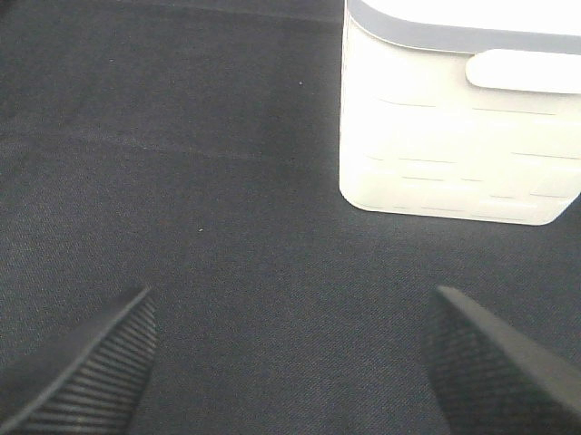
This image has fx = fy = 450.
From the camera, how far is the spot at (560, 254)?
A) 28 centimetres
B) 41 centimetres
B
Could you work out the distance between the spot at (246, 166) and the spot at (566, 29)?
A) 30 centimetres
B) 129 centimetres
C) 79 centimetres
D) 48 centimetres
A
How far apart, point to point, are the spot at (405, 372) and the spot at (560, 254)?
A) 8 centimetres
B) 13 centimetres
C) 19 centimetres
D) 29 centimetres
C
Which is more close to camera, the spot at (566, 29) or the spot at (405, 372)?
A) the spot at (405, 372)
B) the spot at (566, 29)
B
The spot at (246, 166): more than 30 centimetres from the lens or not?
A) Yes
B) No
A
